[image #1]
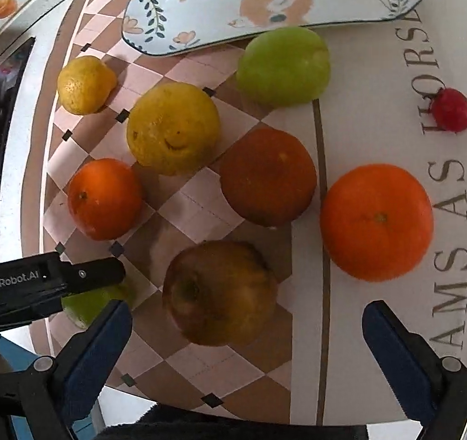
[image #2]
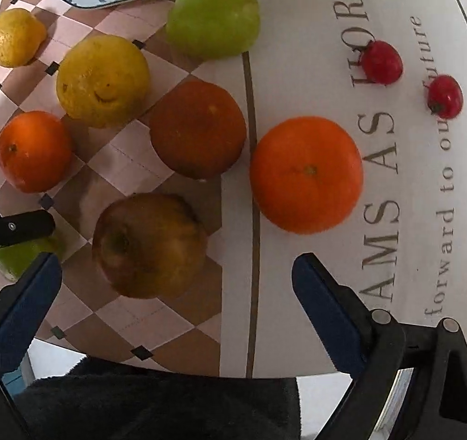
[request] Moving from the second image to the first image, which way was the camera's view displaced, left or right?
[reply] left
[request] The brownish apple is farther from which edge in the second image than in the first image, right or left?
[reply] right
